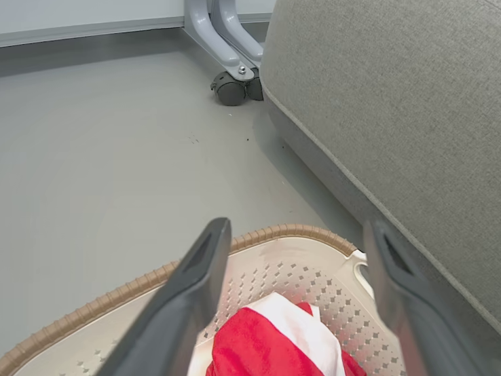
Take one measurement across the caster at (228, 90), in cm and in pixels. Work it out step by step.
Actual size ≈ 6.3 cm
Opposite edges: (213, 81), (243, 100)
Size in the image = √((243 − 213)² + (100 − 81)²) = 36 px
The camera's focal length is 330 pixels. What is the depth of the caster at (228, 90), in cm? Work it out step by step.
Depth = focal length × actual size ÷ size in the image = 330 × 6.3 ÷ 36 = 57.8 cm
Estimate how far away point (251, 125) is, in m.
0.617
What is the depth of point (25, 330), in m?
0.335
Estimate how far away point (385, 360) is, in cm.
30.3
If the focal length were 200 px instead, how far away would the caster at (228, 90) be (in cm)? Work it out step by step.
Depth = focal length × actual size ÷ size in the image = 200 × 6.3 ÷ 36 = 35.0 cm
